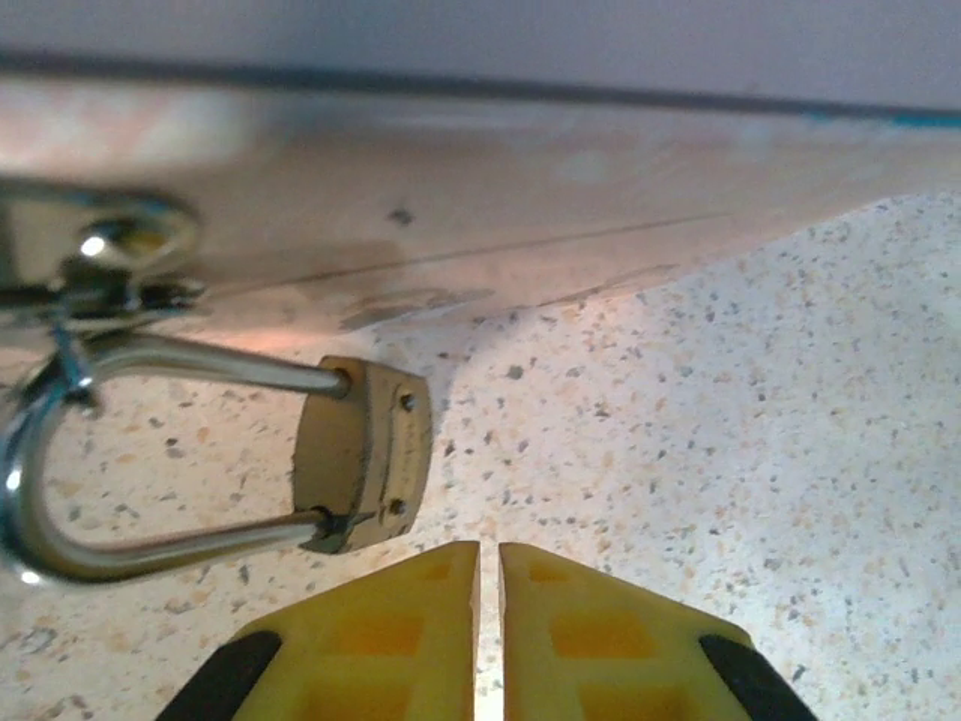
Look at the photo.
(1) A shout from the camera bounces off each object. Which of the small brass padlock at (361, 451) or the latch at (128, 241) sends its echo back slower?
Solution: The small brass padlock
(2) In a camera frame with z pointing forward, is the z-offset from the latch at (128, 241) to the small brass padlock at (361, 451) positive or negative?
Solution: Positive
